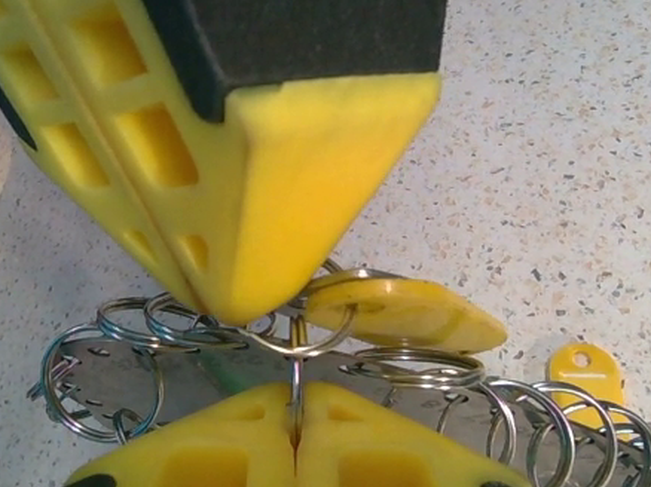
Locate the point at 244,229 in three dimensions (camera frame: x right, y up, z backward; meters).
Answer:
(-0.009, 0.002, -0.063)

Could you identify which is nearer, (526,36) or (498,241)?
(498,241)

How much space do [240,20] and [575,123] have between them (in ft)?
0.81

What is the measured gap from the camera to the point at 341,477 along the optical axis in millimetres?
71

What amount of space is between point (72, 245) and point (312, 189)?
1.024 feet

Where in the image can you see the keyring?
(409, 368)

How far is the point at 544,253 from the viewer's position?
23.7 cm

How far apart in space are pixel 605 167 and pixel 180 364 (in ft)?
0.66

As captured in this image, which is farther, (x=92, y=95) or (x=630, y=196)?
(x=630, y=196)

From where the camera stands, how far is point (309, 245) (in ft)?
0.25

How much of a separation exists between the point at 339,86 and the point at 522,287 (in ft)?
0.63

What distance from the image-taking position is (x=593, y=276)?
0.23 metres

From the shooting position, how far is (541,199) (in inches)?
9.81

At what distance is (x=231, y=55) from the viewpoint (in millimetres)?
48

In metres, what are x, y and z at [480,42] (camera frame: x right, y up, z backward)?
(0.082, 0.107, -0.306)

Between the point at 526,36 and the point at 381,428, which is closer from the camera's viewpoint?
the point at 381,428

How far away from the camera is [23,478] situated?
0.27m

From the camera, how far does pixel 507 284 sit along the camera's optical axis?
0.774ft
